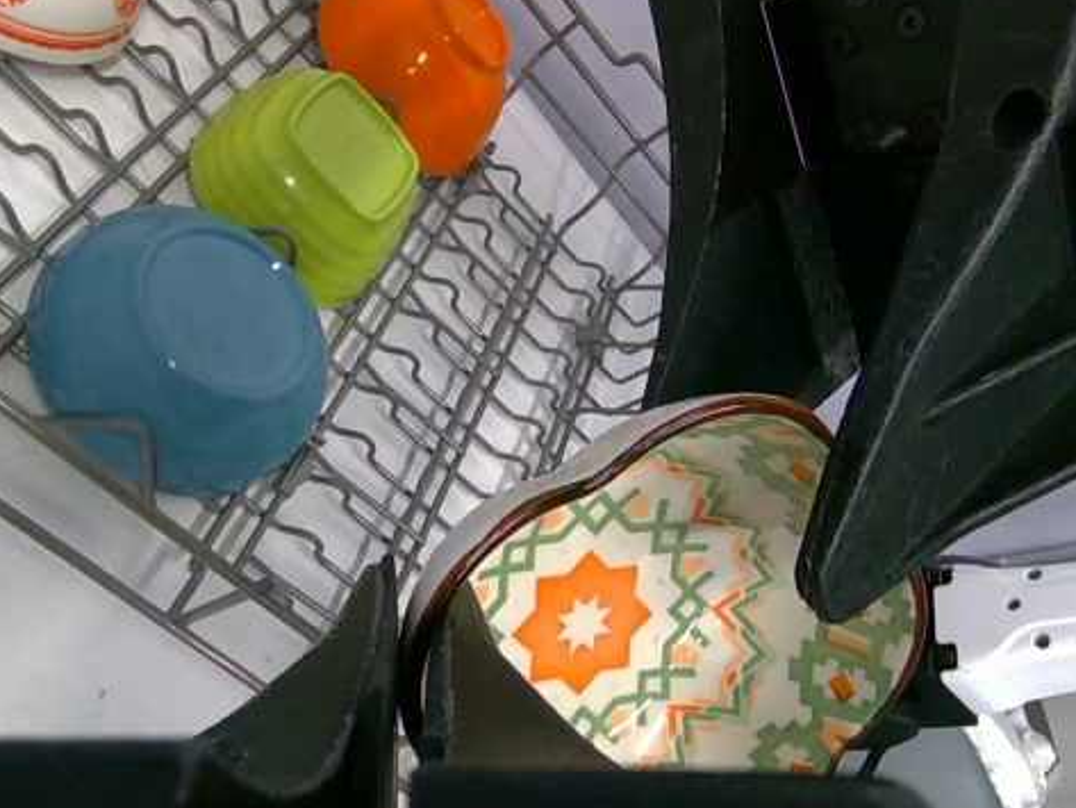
Horizontal move in the image needed to bring the orange bowl near column 412, row 53 to the blue bowl near column 185, row 344: left.
If the robot picked up the orange bowl near column 412, row 53, it would carry it to the scalloped bowl near column 669, row 617 by moving it to the right in the frame.
Left/right direction to push the scalloped bowl near column 669, row 617 to the green bowl near column 308, row 171: left.
toward the scalloped bowl near column 669, row 617, the camera-relative depth direction for the blue bowl near column 185, row 344: closer
The depth of the green bowl near column 308, row 171 relative to the scalloped bowl near column 669, row 617, from the camera's perspective: farther.
In this shot, the vertical image direction of the scalloped bowl near column 669, row 617 with respect to the green bowl near column 308, row 171 is down.
